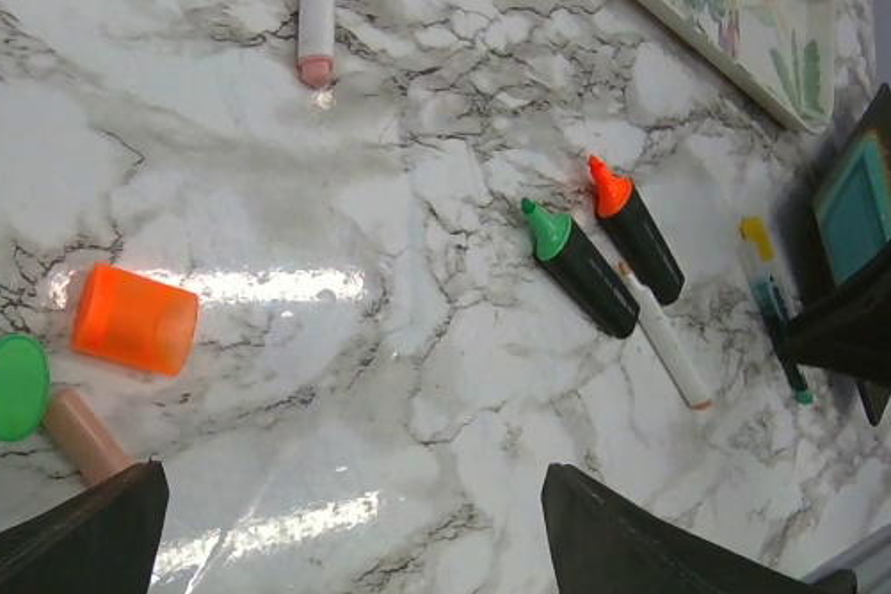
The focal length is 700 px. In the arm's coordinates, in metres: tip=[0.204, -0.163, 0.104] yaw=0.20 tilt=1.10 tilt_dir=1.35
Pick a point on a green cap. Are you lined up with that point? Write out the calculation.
Green cap: pixel (6, 379)
Where the gripper would land if lowered straight down: (184, 468)
Gap right in the image: about -0.057 m
Gap up in the image: about 0.024 m
Image right, in the arm's axes = (cos(yaw), sin(yaw)) = (cos(0.20), sin(0.20)) = (0.980, 0.199)
Image up, in the arm's axes = (-sin(yaw), cos(yaw)) = (-0.199, 0.980)
Move = gap right * image right + gap up * image up = -0.057 * (0.980, 0.199) + 0.024 * (-0.199, 0.980) = (-0.061, 0.012) m
Goal = tip + move = (0.204, -0.163) + (-0.061, 0.012) = (0.143, -0.151) m
Distance to move = sqrt((-0.061)^2 + 0.012^2) = 0.062 m
Lined up (within 0.02 m)? 0.062 >= 0.02, so no
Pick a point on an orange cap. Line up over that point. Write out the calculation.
Orange cap: pixel (136, 321)
Where the gripper would land if lowered straight down: (184, 468)
Gap right in the image: about -0.022 m
Gap up in the image: about 0.043 m
Image right, in the arm's axes = (cos(yaw), sin(yaw)) = (cos(0.20), sin(0.20)) = (0.980, 0.199)
Image up, in the arm's axes = (-sin(yaw), cos(yaw)) = (-0.199, 0.980)
Move = gap right * image right + gap up * image up = -0.022 * (0.980, 0.199) + 0.043 * (-0.199, 0.980) = (-0.030, 0.038) m
Goal = tip + move = (0.204, -0.163) + (-0.030, 0.038) = (0.174, -0.125) m
Distance to move = sqrt((-0.030)^2 + 0.038^2) = 0.048 m
Lined up to begin with (within 0.02 m)? 0.048 >= 0.02, so no
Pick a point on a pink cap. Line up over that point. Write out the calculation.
Pink cap: pixel (317, 64)
Where the gripper would land if lowered straight down: (184, 468)
Gap right in the image: about 0.041 m
Gap up in the image: about 0.142 m
Image right, in the arm's axes = (cos(yaw), sin(yaw)) = (cos(0.20), sin(0.20)) = (0.980, 0.199)
Image up, in the arm's axes = (-sin(yaw), cos(yaw)) = (-0.199, 0.980)
Move = gap right * image right + gap up * image up = 0.041 * (0.980, 0.199) + 0.142 * (-0.199, 0.980) = (0.012, 0.147) m
Goal = tip + move = (0.204, -0.163) + (0.012, 0.147) = (0.216, -0.016) m
Distance to move = sqrt(0.012^2 + 0.147^2) = 0.147 m
Lined up to begin with (within 0.02 m)? 0.147 >= 0.02, so no
